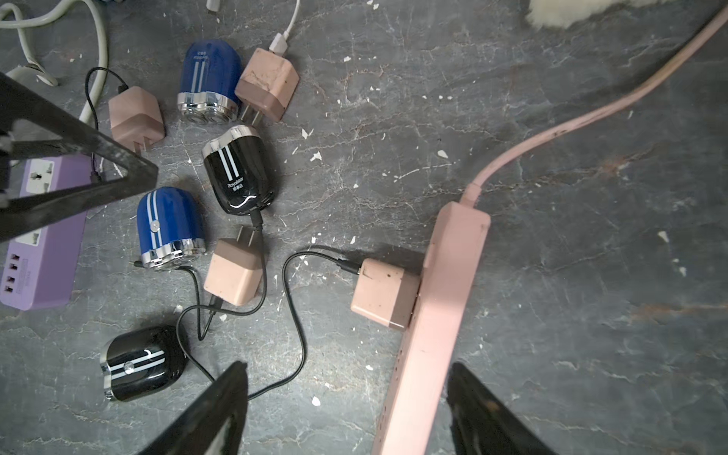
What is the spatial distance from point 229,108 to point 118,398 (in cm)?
26.1

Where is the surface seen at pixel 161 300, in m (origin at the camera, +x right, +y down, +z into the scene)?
(-0.192, 0.069, 0.259)

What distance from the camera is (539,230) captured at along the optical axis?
7.83 inches

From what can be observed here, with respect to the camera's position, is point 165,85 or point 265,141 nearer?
point 265,141

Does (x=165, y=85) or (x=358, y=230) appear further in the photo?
(x=165, y=85)

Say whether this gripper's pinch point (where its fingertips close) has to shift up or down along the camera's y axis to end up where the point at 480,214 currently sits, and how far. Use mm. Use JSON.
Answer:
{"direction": "up", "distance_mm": 59}

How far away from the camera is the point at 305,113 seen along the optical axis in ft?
0.80

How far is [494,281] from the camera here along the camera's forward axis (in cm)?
20.3

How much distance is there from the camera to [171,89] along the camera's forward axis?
0.28 metres

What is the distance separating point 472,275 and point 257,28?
11.67 inches

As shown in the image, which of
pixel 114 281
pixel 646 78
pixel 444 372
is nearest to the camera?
pixel 444 372

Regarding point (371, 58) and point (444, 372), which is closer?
point (444, 372)

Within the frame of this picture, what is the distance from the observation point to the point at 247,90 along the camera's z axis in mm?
227

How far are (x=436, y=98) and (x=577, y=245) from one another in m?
0.16

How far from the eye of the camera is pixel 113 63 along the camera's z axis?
295mm

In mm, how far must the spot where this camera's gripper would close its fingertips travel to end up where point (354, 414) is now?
154

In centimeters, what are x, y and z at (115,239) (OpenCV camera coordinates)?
(-25.6, 1.2, 27.6)

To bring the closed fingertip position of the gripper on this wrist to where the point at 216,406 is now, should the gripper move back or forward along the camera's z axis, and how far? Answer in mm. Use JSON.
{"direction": "back", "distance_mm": 26}

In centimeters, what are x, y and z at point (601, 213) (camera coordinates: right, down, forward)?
(18.9, -1.0, 19.2)

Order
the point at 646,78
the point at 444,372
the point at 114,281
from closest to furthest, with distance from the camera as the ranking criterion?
1. the point at 444,372
2. the point at 646,78
3. the point at 114,281

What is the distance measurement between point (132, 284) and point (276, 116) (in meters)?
0.22

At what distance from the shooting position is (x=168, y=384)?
0.23 meters

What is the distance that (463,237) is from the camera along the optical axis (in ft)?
0.55

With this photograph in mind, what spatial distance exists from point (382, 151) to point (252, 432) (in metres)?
0.26

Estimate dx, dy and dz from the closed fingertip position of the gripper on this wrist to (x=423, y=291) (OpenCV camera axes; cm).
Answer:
(5.0, -0.9, 8.3)

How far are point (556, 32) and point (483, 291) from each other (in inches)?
8.04

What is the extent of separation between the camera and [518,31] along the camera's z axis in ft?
0.70
